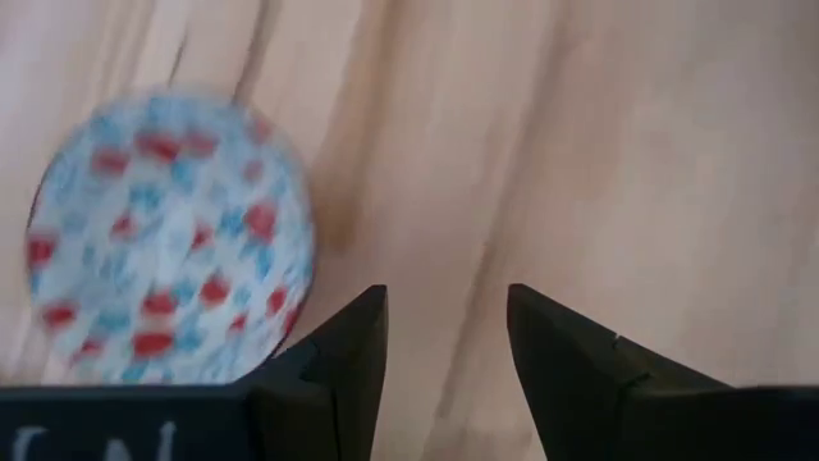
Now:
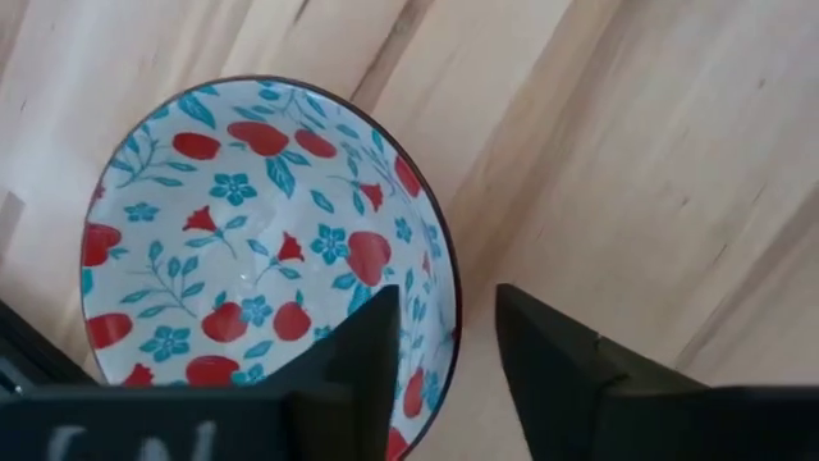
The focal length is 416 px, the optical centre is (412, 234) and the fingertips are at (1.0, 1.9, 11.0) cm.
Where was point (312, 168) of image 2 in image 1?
[211, 165]
